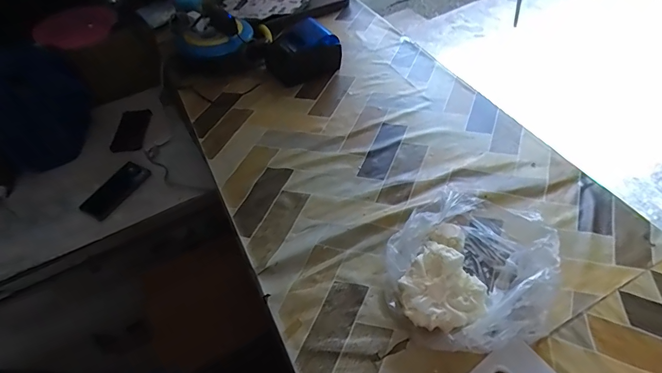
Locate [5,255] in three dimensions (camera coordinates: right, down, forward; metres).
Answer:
(-0.706, 0.149, 0.828)

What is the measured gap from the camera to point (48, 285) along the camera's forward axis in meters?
0.845

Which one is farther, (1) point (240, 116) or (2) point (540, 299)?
(1) point (240, 116)

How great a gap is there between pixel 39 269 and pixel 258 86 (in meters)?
0.610

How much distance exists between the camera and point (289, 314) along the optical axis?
1.749ft

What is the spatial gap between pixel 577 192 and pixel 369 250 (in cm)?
37.7

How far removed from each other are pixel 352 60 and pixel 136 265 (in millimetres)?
719

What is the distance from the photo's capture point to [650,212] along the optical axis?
176.8 cm

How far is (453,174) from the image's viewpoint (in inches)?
27.16

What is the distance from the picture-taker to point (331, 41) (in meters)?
0.859

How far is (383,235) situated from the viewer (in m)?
0.610

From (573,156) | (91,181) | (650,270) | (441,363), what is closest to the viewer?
(441,363)

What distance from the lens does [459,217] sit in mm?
628

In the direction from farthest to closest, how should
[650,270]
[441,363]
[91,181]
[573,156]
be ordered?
[573,156] → [91,181] → [650,270] → [441,363]

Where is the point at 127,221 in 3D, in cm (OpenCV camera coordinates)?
(-46.1, 7.9, 86.5)

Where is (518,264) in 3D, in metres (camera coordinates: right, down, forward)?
(0.258, 0.107, 0.527)

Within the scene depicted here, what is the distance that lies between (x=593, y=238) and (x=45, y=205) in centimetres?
111.3

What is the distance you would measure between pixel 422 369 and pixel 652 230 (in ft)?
1.423

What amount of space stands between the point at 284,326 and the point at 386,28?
2.740ft

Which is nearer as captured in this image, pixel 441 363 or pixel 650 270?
pixel 441 363

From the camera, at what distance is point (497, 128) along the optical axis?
76.1cm

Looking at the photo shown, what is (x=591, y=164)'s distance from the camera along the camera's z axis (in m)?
2.051
